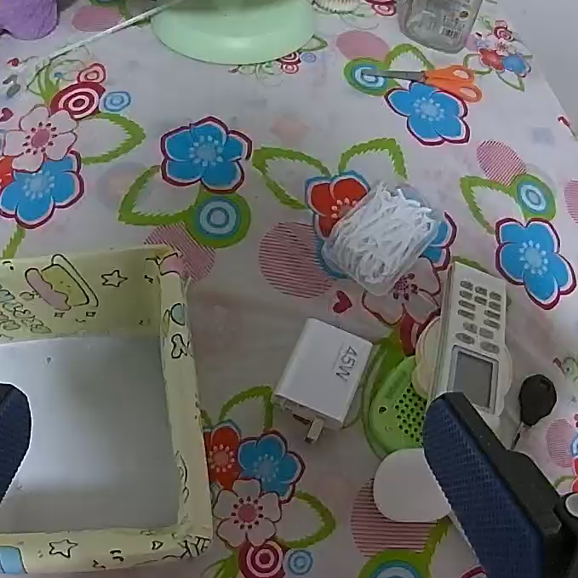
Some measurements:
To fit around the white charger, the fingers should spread 2 inches.
